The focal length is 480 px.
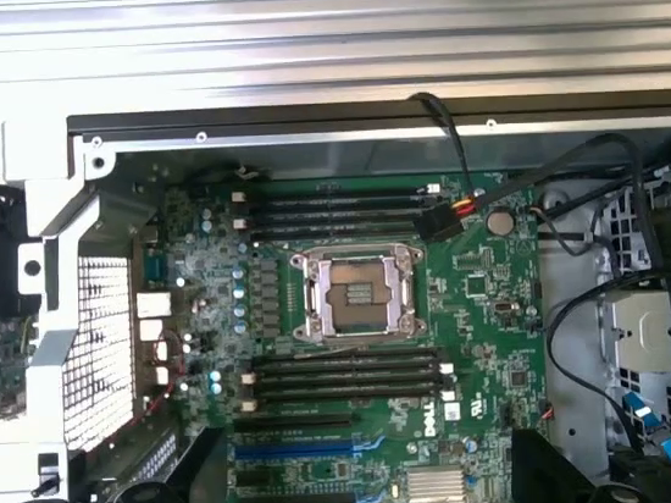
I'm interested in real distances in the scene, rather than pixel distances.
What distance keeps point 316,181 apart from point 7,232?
0.732ft

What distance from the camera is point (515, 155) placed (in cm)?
30.2

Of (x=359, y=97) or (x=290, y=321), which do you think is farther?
(x=359, y=97)

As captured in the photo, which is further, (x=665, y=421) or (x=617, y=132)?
(x=665, y=421)

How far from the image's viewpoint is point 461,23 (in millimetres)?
406

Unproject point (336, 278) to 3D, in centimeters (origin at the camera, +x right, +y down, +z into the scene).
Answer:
(0.0, 2.1, 37.3)

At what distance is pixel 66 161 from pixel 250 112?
0.090 meters

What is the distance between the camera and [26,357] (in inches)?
13.93

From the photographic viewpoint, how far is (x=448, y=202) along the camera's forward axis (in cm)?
37.7

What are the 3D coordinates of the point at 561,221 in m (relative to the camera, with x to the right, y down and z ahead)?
(0.185, -0.025, 0.393)

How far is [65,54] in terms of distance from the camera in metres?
0.397

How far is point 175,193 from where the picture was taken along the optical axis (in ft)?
1.235

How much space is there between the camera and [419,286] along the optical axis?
37.7 cm

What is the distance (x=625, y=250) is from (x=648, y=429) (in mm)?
145

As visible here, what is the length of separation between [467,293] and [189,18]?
0.323 meters

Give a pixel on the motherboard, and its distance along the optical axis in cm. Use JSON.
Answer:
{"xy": [478, 315], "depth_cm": 37.7}

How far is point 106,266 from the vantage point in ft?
1.003

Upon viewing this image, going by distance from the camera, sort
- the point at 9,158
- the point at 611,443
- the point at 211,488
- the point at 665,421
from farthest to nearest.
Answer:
the point at 611,443 → the point at 665,421 → the point at 9,158 → the point at 211,488

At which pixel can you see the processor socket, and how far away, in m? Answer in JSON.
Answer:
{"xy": [356, 293], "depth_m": 0.374}
